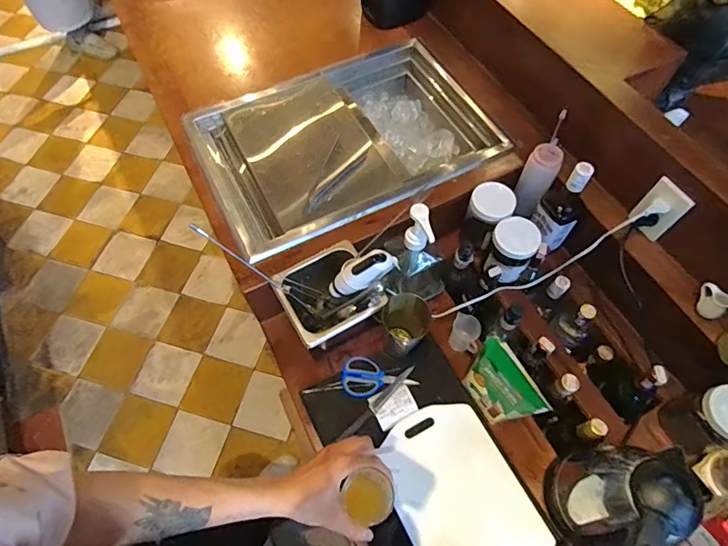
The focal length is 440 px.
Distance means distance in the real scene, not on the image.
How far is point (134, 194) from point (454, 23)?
5.354 feet

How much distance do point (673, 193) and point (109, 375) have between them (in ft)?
5.75

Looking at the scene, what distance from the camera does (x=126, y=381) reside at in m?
1.58

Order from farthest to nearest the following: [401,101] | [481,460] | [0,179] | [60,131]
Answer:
[60,131] > [0,179] > [401,101] > [481,460]

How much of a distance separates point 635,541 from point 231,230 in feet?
2.64

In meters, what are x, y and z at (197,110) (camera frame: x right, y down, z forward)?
(-0.392, -0.383, 1.034)

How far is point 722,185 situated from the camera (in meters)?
0.72

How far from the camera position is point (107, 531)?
41.2cm

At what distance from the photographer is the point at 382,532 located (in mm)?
768

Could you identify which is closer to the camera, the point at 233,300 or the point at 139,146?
the point at 233,300

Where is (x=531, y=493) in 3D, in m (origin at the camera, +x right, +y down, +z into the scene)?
(0.303, 0.399, 0.793)

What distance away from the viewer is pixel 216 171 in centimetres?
95.7

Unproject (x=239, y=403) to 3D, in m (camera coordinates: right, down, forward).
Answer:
(-0.441, 0.461, 1.553)

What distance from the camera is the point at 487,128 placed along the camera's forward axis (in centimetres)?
105.6

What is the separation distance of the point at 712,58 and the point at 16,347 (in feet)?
7.38

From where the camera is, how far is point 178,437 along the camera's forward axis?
1.49 meters

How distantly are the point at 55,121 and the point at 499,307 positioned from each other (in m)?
2.49

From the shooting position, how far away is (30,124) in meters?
2.27

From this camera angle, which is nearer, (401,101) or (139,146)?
(401,101)

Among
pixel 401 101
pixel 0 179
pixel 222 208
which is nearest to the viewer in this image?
pixel 222 208

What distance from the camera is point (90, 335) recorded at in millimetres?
1656

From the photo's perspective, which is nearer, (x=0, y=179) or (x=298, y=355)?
(x=298, y=355)

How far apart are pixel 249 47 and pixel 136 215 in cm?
107.6
